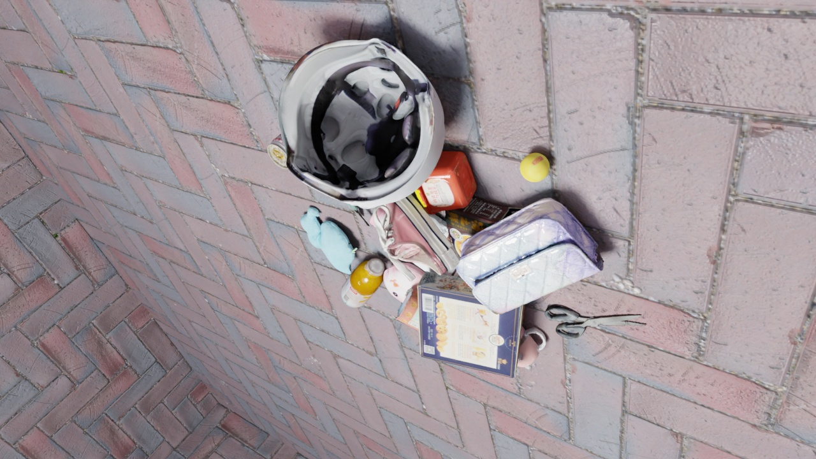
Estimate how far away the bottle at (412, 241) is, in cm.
107.5
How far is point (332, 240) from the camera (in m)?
1.254
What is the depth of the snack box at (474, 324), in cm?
104.6
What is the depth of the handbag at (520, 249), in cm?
87.8
